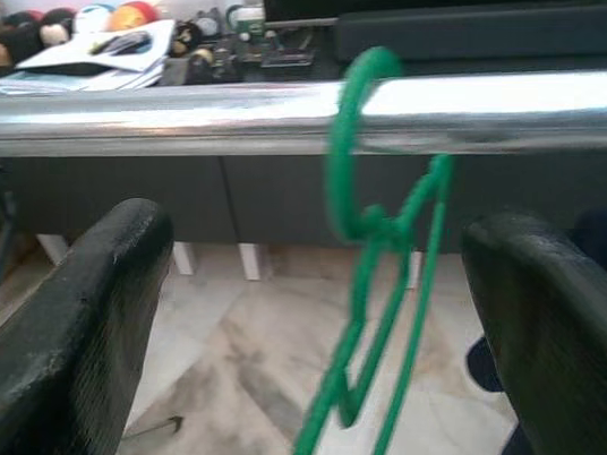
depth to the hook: 111 mm
